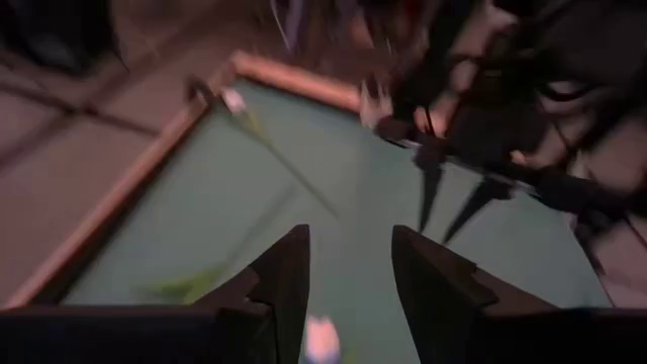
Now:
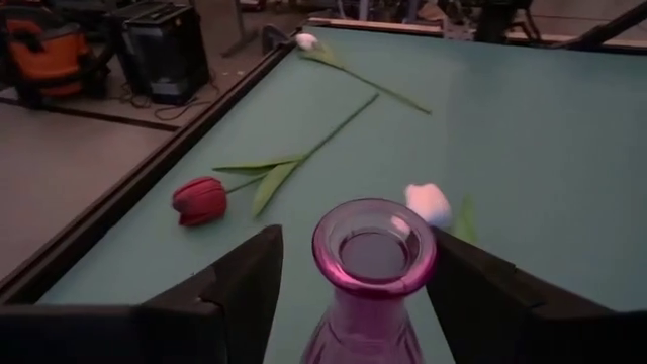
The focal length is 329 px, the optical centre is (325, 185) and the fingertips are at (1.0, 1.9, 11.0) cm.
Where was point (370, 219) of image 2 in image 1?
out of view
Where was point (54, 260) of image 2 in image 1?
out of view
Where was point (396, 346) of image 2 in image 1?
out of view
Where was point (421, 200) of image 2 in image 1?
[318, 340]
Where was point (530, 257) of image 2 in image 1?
out of view
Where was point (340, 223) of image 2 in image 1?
out of view
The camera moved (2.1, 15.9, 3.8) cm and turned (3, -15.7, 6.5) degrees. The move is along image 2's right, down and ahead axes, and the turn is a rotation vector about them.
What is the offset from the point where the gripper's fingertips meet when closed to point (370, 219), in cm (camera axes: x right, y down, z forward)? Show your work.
Same point in image 1: out of view, so can't triangulate
Estimated depth ≈ 9.8 cm
Right of the camera = (x - centre x) * depth / focal length = (370 - 325) * 9.8 / 329 = 1.3 cm
Down from the camera = (y - centre y) * depth / focal length = (219 - 185) * 9.8 / 329 = 1.0 cm
From the fingertips = (right, down, depth) - fingertips = (1.3, 1.0, 9.8) - (1.0, 1.9, 11.0) = (0.3, -0.9, -1.2) cm
Would the fingertips close on that exact spot? maybe
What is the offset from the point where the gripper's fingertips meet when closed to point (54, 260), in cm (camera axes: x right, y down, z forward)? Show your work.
Same point in image 1: out of view, so can't triangulate
Estimated depth ≈ 24.6 cm
Right of the camera ≈ -20.6 cm
Down from the camera ≈ 5.7 cm
From the fingertips = (right, down, depth) - fingertips = (-20.6, 5.7, 24.6) - (1.0, 1.9, 11.0) = (-21.6, 3.8, 13.6) cm
Would the fingertips close on that exact spot? no
